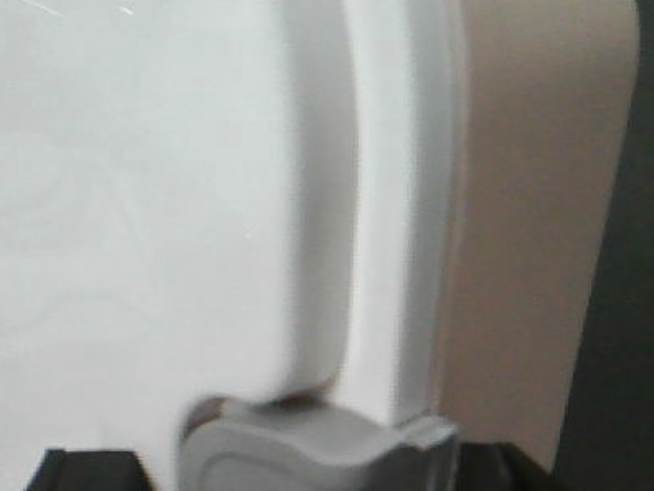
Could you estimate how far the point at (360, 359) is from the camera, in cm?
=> 9.2 centimeters.
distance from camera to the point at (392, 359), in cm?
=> 9.1 centimeters.
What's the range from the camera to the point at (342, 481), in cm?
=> 8.3 centimeters.
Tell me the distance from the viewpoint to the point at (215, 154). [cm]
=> 8.8 centimeters.
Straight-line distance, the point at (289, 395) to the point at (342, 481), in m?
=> 0.014 meters.
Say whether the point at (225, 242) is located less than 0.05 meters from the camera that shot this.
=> Nope.
